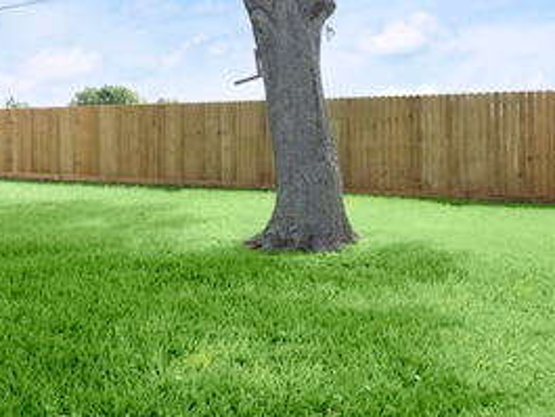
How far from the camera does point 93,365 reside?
2911 millimetres

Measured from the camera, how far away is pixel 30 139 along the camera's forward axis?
1552 cm

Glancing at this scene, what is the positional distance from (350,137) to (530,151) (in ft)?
9.50

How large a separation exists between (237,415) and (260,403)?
0.43ft

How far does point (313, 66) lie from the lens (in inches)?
236

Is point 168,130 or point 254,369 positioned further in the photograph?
point 168,130

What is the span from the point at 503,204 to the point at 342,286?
5843 millimetres

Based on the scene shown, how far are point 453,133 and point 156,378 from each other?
855 centimetres

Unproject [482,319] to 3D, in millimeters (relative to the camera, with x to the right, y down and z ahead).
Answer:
(1099, 586, 3786)

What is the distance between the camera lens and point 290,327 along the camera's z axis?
11.7 ft

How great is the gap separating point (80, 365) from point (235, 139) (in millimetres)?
9871

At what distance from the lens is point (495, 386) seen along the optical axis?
9.37 feet

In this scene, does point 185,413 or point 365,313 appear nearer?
point 185,413

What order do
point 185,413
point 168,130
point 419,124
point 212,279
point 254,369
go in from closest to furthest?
point 185,413 < point 254,369 < point 212,279 < point 419,124 < point 168,130

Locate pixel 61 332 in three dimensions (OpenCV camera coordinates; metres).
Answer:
(-1.04, 0.59, 3.38)

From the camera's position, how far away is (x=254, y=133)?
12367 mm

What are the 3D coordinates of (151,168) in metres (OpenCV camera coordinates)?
(-2.50, -0.81, 13.68)

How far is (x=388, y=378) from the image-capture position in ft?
9.58

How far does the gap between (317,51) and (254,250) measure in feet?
6.17

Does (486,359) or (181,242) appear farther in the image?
(181,242)

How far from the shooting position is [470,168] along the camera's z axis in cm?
1045

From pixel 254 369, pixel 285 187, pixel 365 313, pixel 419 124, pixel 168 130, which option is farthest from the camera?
pixel 168 130

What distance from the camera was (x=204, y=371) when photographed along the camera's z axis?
9.46ft
